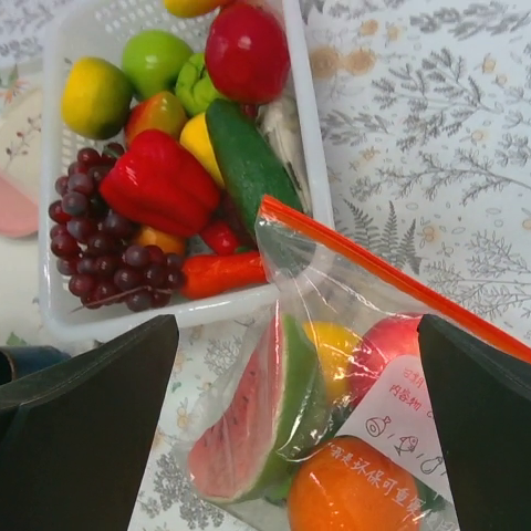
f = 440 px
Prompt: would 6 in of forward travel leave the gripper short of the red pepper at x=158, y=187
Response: Yes

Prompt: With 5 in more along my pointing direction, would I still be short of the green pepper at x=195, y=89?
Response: Yes

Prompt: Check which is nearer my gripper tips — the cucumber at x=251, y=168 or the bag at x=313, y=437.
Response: The bag

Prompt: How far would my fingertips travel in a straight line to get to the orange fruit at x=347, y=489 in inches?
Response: 5.1 in

